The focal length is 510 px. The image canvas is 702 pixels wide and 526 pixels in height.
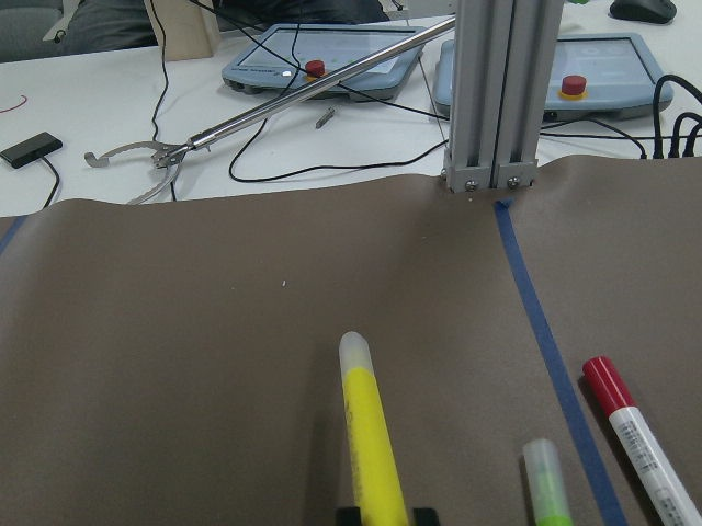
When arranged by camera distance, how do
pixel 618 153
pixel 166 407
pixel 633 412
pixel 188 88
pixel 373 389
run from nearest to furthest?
1. pixel 373 389
2. pixel 633 412
3. pixel 166 407
4. pixel 618 153
5. pixel 188 88

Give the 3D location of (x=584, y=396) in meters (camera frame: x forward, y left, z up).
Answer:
(0.275, -0.126, -0.071)

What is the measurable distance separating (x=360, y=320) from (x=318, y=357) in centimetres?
3.7

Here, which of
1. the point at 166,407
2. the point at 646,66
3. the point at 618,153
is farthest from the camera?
the point at 646,66

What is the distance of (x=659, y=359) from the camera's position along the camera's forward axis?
0.29 m

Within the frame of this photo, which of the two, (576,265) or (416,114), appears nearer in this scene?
(576,265)

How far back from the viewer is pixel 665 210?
37.6 centimetres

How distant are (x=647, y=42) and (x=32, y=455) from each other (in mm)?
988

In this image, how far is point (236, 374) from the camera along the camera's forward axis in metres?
0.30

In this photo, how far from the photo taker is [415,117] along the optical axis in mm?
723

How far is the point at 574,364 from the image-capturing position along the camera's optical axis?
0.948 ft

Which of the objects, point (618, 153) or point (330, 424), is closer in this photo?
point (330, 424)

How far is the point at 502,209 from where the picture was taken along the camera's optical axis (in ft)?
1.27

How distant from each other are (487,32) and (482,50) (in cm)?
1.2

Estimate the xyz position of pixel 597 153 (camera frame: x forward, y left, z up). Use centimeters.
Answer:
(61.9, -29.9, 13.5)

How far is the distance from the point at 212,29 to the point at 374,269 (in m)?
0.80

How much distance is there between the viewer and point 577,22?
0.93 meters

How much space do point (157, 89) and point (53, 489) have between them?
76.2 centimetres

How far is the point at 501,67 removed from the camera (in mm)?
337

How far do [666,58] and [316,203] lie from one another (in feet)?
2.26

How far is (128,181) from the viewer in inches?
26.32

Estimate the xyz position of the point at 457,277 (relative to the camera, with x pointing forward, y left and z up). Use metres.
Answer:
(0.345, -0.072, -0.009)

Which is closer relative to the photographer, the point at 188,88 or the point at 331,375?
the point at 331,375
